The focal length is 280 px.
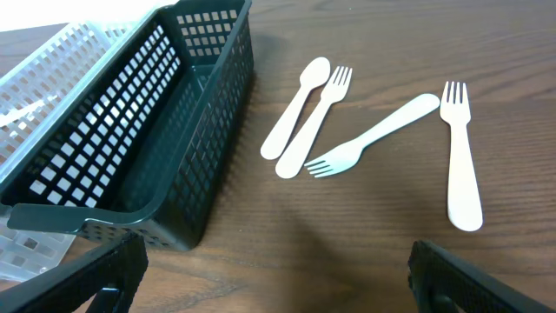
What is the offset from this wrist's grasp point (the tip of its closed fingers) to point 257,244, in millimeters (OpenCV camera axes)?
(-14, 37, 131)

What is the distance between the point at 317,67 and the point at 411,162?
0.561ft

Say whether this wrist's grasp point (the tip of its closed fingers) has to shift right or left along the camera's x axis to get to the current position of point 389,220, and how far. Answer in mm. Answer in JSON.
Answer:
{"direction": "right", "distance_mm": 90}

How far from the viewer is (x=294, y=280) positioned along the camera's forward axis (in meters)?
0.204

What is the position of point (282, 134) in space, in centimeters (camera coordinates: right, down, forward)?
(0.8, -2.2, 29.4)

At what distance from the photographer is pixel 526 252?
19.0cm

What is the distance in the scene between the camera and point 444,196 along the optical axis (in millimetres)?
225

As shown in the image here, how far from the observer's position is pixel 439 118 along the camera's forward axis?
277 millimetres

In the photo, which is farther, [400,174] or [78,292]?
[400,174]

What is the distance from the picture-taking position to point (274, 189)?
0.841ft

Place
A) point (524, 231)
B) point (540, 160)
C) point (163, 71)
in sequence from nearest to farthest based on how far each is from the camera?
point (524, 231) → point (540, 160) → point (163, 71)

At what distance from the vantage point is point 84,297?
0.067 metres

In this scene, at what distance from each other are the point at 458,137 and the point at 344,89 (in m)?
0.126

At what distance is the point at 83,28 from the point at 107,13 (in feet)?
0.122

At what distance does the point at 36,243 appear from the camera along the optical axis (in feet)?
0.742

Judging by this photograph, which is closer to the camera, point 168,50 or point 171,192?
point 171,192

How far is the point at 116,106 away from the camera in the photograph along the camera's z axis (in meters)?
0.285

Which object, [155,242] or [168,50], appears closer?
[155,242]

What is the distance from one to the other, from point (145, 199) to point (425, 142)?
0.891ft

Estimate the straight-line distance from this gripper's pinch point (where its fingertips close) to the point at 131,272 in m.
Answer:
0.046

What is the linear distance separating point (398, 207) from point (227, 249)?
14.2 cm

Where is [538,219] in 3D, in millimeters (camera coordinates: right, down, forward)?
(190, 47, 202)

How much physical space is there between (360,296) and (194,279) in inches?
4.86

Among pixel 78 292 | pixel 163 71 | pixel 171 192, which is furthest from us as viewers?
pixel 163 71

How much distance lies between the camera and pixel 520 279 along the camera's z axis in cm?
18.1

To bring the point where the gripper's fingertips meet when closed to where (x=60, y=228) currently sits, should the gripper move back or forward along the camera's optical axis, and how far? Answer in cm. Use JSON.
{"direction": "forward", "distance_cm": 6.1}

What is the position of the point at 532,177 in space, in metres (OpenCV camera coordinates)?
(0.205, 0.018, 0.223)
